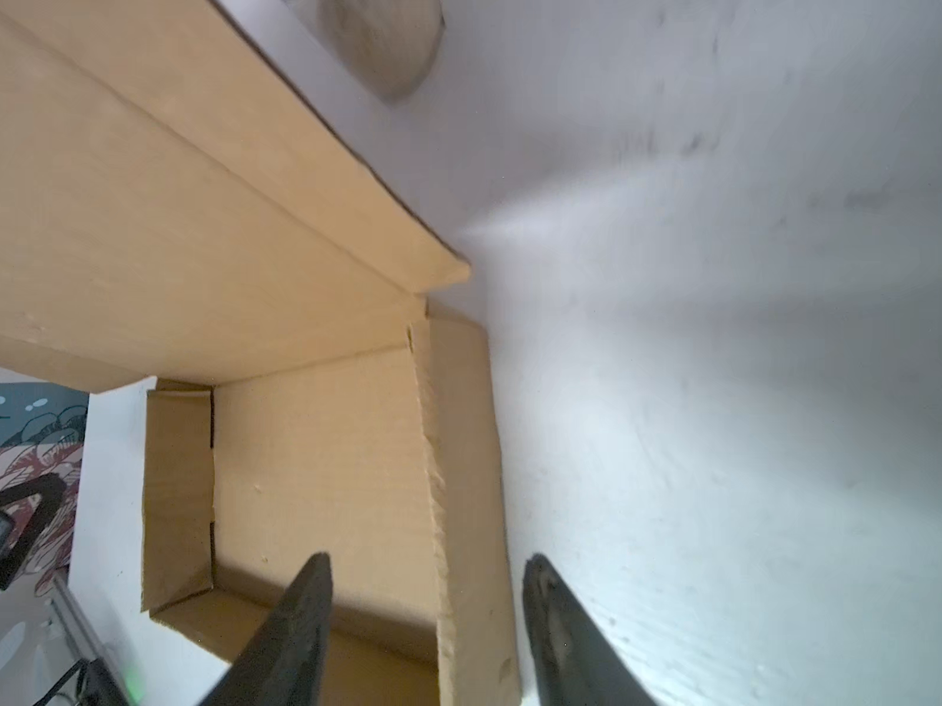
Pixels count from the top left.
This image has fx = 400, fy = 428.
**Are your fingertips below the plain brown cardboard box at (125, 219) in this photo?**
yes

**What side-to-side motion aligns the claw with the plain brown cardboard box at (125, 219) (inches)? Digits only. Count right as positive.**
-3.3

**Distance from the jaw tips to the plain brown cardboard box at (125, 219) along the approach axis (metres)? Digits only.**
0.055

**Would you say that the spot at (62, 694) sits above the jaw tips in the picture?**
no

